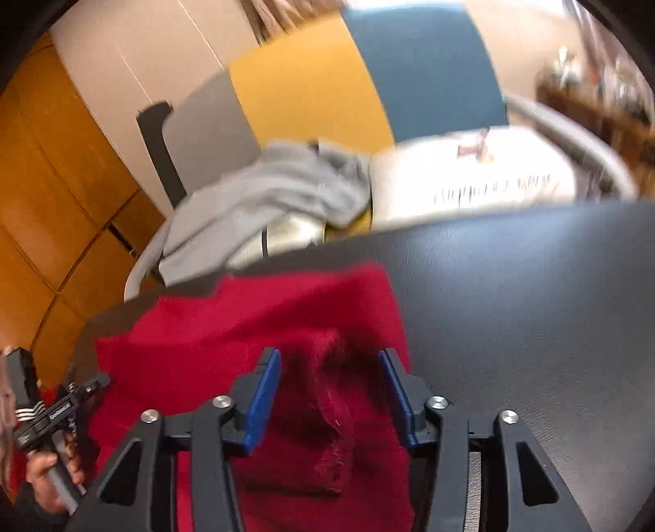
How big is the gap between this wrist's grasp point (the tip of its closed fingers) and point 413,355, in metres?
0.07

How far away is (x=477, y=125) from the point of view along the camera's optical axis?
50.9 centimetres

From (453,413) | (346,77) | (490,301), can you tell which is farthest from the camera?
(346,77)

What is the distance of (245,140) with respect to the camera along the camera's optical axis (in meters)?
0.67

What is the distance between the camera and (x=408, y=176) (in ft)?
1.49

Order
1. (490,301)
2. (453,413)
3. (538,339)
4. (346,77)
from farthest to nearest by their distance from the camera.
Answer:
(346,77) → (490,301) → (538,339) → (453,413)

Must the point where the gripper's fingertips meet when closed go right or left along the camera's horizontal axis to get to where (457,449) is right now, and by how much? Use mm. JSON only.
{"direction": "right", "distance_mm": 36}

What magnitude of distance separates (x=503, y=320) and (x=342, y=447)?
0.14 metres

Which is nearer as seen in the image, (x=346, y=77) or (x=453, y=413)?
(x=453, y=413)

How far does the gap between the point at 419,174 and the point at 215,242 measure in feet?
1.61

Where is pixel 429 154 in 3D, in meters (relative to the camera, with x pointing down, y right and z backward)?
(-0.276, 0.217, -0.452)

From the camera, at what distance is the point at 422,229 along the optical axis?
239mm

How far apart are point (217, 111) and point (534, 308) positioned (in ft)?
2.98

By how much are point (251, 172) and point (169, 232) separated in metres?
0.38

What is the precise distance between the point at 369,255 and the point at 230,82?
2.457 ft

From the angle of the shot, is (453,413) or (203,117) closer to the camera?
(453,413)

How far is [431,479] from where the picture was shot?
1.80 inches

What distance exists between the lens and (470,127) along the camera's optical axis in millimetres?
520

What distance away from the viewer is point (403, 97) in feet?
1.69

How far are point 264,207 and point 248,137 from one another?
325 millimetres

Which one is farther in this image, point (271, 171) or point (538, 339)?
point (271, 171)

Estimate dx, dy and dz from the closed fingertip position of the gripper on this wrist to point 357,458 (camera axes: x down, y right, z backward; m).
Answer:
(0.068, 0.017, 0.006)

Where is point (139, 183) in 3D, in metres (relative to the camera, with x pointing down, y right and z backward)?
(-0.592, -1.093, -1.073)

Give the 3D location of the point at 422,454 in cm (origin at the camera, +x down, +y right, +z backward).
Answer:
(5.6, 3.2, -6.5)

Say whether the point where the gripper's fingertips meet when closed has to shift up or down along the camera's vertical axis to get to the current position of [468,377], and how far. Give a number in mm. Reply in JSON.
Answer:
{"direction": "down", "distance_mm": 25}

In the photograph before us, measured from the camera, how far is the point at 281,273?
279 mm

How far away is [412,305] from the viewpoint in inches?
7.55
